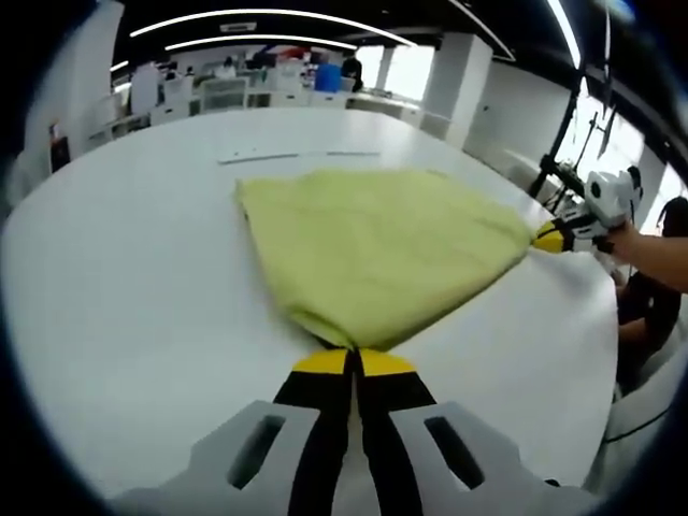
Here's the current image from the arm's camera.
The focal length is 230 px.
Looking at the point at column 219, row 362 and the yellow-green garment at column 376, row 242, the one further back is the yellow-green garment at column 376, row 242.
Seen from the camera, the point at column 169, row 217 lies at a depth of 18.0 centimetres.
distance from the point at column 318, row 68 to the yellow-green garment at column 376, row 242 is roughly 274.7 centimetres
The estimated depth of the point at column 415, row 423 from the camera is 5.3 centimetres.
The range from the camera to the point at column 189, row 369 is 9.3 centimetres.
